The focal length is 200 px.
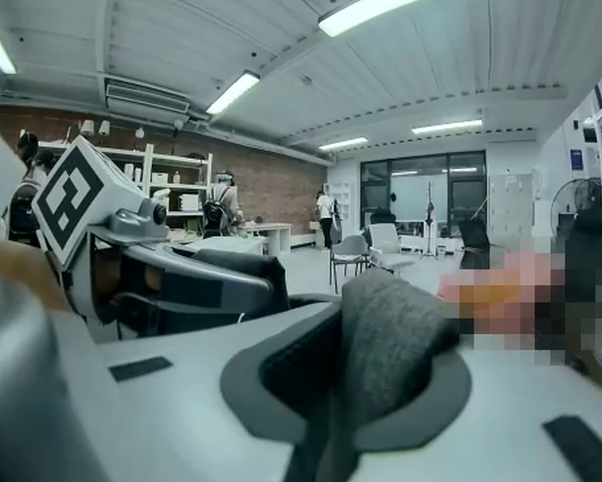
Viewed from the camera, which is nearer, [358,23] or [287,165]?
[358,23]

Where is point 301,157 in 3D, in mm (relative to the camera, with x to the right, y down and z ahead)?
(-47, -2270, 5230)

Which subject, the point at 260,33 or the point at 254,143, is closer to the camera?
the point at 260,33

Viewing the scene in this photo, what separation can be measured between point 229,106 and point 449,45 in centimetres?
326.2

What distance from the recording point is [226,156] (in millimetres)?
4146

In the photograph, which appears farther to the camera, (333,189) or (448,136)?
(333,189)

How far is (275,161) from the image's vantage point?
5002mm

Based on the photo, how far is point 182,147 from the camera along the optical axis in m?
3.53

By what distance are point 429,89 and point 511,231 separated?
3281 mm

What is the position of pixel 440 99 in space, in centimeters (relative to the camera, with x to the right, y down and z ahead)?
(208.8, -218.7, 209.7)

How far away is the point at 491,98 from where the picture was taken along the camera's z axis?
1.52 metres

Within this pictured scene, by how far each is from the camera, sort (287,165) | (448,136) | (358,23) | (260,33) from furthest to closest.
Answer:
(287,165)
(448,136)
(260,33)
(358,23)

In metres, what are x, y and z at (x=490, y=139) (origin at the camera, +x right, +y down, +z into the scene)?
(4.165, -2.185, 2.773)

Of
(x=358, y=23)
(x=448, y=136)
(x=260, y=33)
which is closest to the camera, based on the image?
(x=358, y=23)

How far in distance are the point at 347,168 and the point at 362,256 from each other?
147.91 inches

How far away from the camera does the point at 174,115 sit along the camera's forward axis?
110.84 inches

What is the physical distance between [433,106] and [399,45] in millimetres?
1360

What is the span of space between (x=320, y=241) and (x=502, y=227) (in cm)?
472.1

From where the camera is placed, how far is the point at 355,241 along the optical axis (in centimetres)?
251.0

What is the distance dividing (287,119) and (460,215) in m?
4.77

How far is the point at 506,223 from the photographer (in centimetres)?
266.9

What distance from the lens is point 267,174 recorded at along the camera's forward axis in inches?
193.34

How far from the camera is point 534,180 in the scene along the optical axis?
6.893 feet
